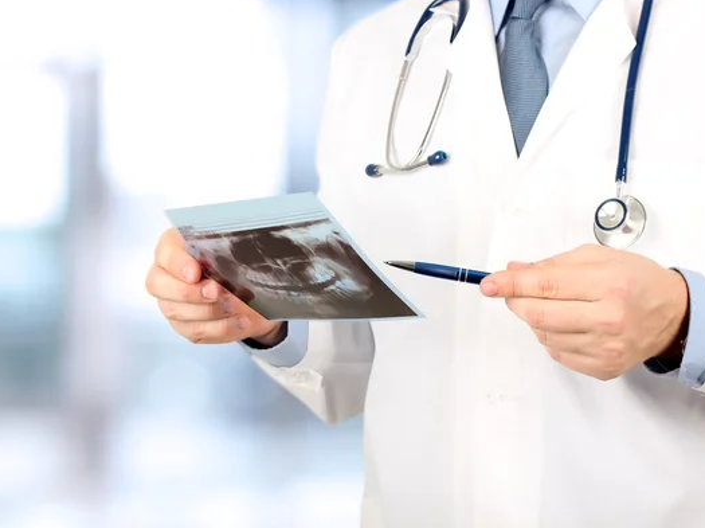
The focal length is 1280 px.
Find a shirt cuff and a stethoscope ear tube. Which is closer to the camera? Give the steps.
Shirt cuff: pixel (698, 331), depth: about 98.6 cm
Stethoscope ear tube: pixel (406, 169), depth: about 124.2 cm
Comparison: 98.6 < 124.2
Closer: shirt cuff
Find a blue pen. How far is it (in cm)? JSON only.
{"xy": [441, 272], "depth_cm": 98.7}
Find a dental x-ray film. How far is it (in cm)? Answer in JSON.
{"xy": [289, 261], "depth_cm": 104.3}
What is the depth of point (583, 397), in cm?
112.8
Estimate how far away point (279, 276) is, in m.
1.067
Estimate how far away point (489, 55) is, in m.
1.211
